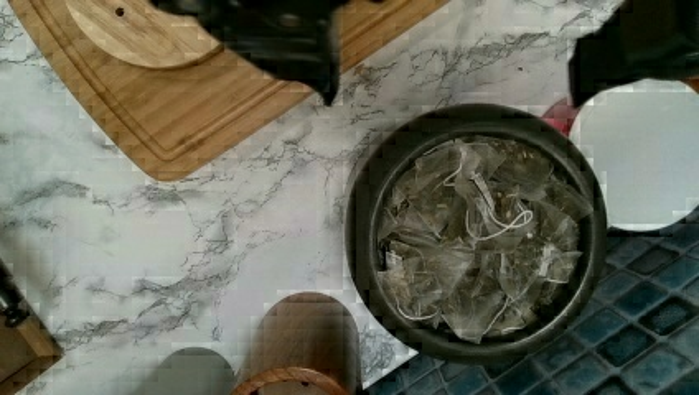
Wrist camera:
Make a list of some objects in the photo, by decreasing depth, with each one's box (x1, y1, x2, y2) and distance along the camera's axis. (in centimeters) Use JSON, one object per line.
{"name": "wooden cutting board", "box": [10, 0, 448, 181], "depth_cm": 41.0}
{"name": "red object", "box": [542, 99, 579, 137], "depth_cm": 39.2}
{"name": "round wooden lid", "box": [66, 0, 223, 69], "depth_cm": 37.8}
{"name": "white round lid", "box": [570, 81, 699, 230], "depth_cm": 35.8}
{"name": "brown wooden container", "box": [232, 293, 361, 395], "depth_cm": 33.9}
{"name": "tea bag", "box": [486, 300, 528, 337], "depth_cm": 31.0}
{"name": "tea bag", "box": [546, 252, 582, 283], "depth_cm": 31.0}
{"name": "tea bag", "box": [442, 276, 506, 344], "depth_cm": 30.8}
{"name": "tea bag", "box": [498, 242, 541, 300], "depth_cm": 30.4}
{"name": "dark round bowl", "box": [346, 104, 607, 364], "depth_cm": 30.1}
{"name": "tea bag", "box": [410, 186, 457, 235], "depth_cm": 30.0}
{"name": "tea bag", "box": [493, 142, 554, 186], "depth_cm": 29.8}
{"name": "tea bag", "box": [531, 201, 577, 250], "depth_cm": 29.8}
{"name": "tea bag", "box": [378, 268, 442, 321], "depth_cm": 29.6}
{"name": "tea bag", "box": [546, 181, 593, 224], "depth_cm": 29.4}
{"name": "tea bag", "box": [415, 143, 463, 193], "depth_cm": 29.1}
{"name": "tea bag", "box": [425, 245, 476, 296], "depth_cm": 29.1}
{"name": "tea bag", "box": [468, 143, 506, 179], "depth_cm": 28.8}

